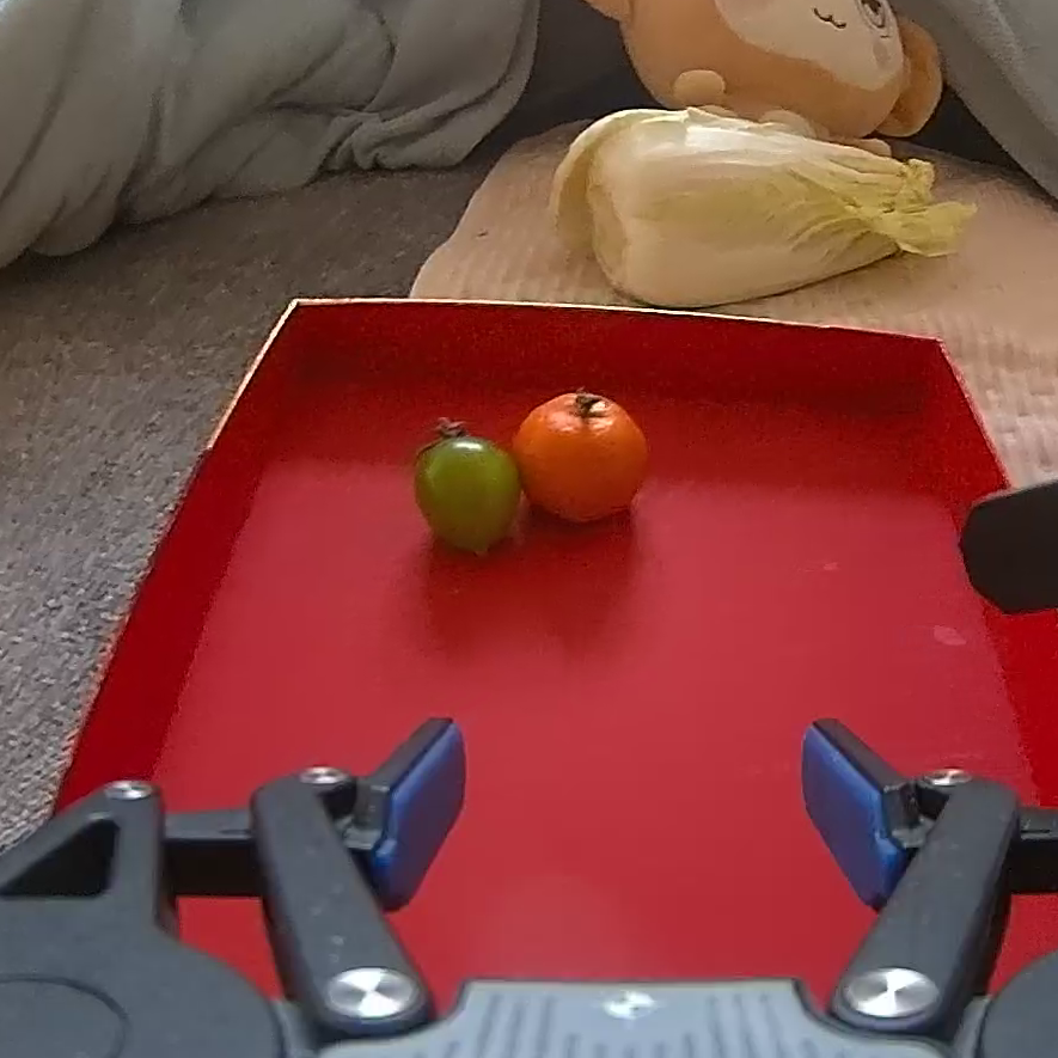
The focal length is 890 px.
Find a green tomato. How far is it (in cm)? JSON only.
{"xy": [468, 495], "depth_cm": 24.9}
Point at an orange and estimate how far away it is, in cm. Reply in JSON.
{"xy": [581, 457], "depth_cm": 25.8}
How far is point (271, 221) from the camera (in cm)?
43.9
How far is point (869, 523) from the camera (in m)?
0.282
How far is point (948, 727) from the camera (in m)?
0.228
